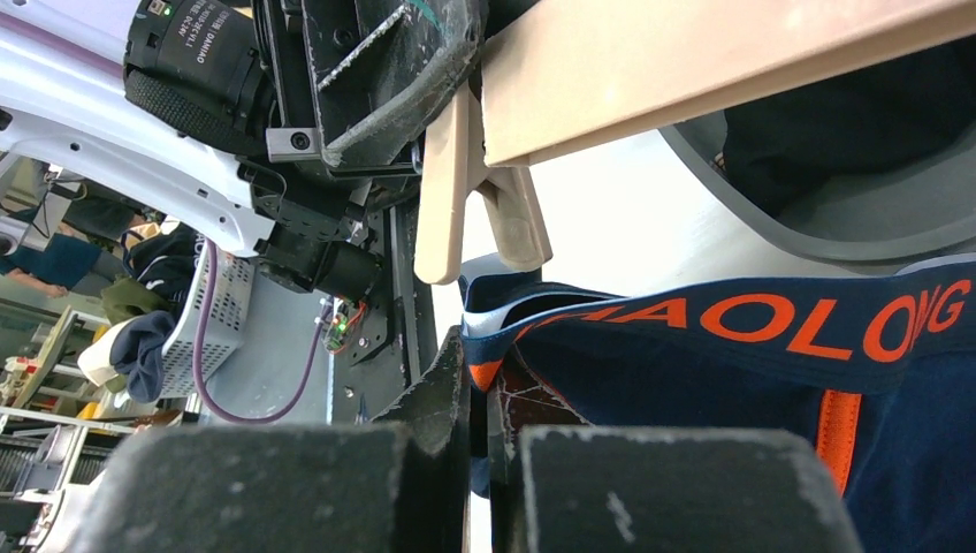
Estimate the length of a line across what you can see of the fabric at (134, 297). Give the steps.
Physical span ≈ 5.8 cm
Endpoints: (130, 278), (139, 315)
Span in pixels = √((139 - 130)² + (315 - 278)²) = 38 px
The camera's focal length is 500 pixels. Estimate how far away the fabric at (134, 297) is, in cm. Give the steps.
Depth = focal length · physical span / span in pixels = 500 · 5.8 / 38 = 76.3 cm
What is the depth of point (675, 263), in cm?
32.0
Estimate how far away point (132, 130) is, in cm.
28.1
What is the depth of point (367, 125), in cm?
13.1
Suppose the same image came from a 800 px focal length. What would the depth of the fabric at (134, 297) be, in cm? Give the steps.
Depth = focal length · physical span / span in pixels = 800 · 5.8 / 38 = 122.1 cm
